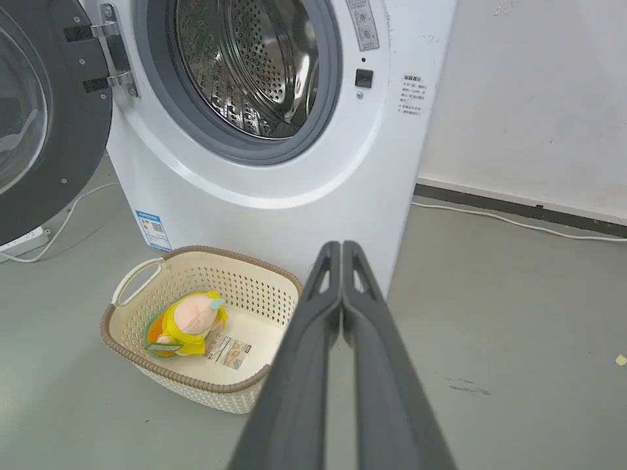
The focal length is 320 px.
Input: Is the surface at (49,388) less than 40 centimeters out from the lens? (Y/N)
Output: N.
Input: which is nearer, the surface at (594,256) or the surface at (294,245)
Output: The surface at (294,245).
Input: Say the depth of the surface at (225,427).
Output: 53.7 centimeters.
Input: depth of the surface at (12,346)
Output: 65.1 centimeters.
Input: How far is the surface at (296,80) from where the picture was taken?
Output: 82.2 centimeters.
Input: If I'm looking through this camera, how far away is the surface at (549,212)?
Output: 92.8 centimeters.
